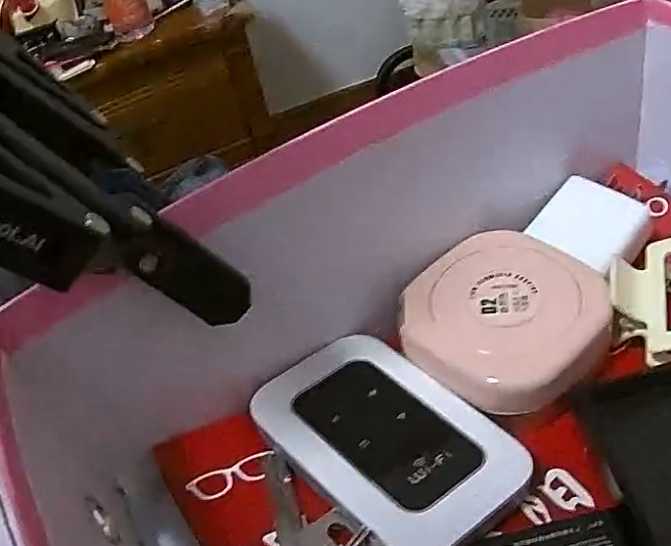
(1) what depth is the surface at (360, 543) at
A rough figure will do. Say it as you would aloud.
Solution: two hundred nineteen millimetres
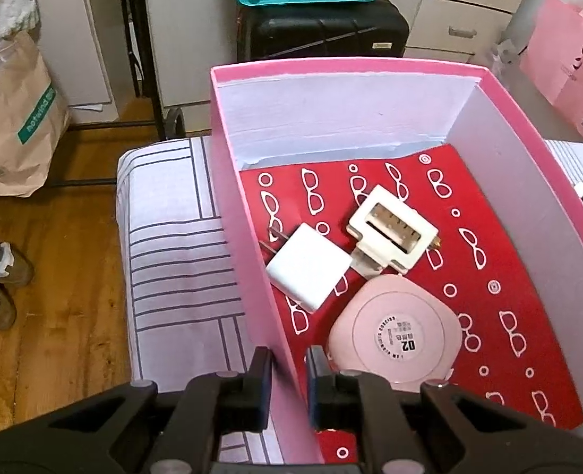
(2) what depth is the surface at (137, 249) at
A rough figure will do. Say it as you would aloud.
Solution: two hundred sixty-four millimetres
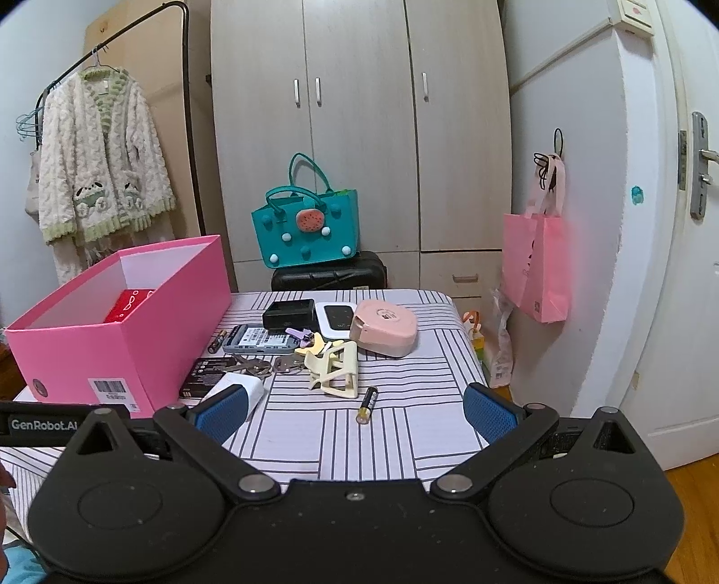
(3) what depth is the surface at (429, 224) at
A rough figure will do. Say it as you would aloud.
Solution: one thousand one hundred twenty-seven millimetres
